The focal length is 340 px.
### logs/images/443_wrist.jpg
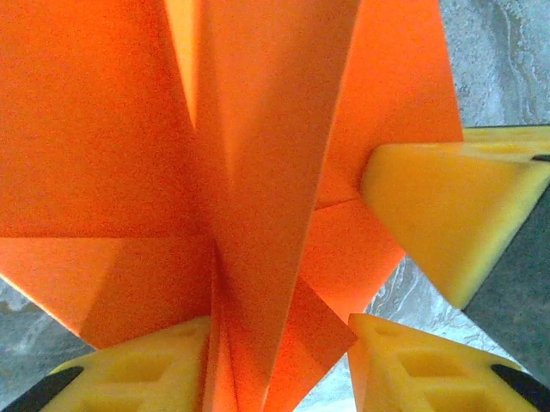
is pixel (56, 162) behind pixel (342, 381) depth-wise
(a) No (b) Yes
a
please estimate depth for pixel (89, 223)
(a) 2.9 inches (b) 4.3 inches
a
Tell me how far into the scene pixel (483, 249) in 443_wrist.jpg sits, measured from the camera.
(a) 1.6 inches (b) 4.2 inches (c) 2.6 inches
c
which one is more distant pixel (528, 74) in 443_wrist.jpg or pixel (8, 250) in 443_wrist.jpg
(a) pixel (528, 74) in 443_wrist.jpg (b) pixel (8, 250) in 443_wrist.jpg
a
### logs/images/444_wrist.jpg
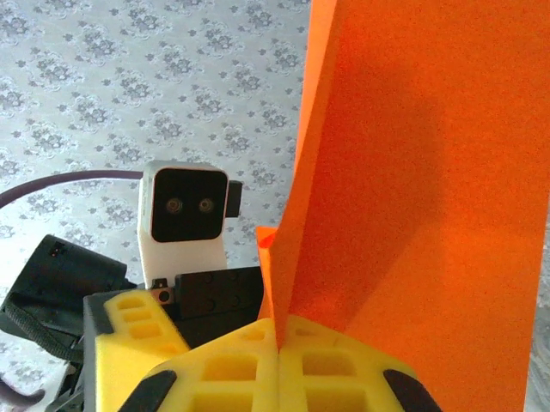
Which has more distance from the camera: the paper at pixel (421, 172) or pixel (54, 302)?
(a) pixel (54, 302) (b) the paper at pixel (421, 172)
a
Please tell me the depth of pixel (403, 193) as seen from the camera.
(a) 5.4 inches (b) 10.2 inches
a
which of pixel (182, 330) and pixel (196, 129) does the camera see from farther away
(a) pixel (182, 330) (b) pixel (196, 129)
b
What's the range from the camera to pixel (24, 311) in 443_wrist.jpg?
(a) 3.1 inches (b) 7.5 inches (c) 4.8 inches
a
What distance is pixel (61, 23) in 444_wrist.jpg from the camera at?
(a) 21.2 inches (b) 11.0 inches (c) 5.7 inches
a
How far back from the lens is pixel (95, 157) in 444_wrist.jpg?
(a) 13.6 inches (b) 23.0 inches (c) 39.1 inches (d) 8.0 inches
b
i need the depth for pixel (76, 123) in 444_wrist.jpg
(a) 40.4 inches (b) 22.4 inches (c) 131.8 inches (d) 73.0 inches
b
